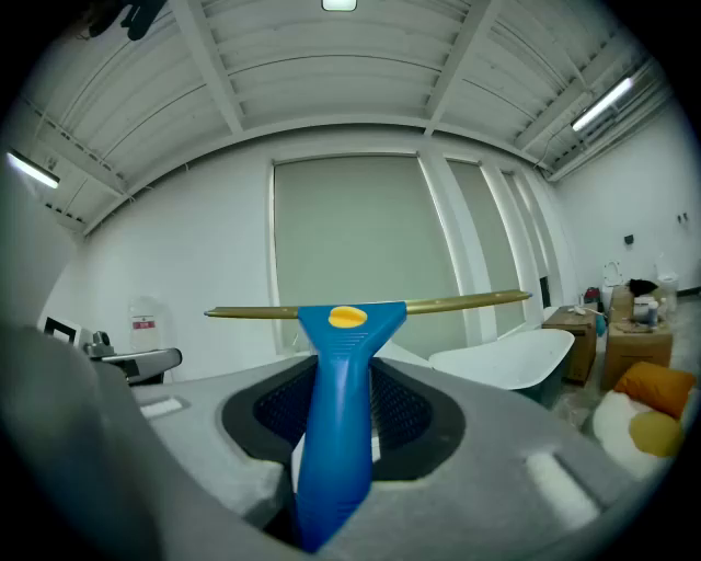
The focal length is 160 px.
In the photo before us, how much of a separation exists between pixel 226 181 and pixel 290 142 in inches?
26.80

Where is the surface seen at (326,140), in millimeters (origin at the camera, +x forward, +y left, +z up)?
(1258, 213, 1289)

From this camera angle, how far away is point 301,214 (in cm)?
130.7

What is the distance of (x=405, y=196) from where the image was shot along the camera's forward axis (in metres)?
1.406

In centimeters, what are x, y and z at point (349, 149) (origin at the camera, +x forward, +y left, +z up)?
(137.2, 0.0, 127.6)

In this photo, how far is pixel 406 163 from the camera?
147.0 cm

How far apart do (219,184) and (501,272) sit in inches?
112.42

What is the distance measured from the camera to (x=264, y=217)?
1111 mm

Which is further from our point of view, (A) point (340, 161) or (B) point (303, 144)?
(A) point (340, 161)

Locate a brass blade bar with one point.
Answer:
(427, 305)

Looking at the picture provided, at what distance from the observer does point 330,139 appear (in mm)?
1263

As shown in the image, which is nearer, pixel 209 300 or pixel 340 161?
pixel 209 300

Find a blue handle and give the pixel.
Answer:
[342,415]

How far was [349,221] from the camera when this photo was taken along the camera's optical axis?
1.326 metres

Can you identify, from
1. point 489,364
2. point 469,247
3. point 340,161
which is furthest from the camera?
point 340,161

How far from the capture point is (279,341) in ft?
3.520

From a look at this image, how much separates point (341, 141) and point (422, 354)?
6.603 feet

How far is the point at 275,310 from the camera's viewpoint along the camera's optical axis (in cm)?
14.3

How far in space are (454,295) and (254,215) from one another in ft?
5.766
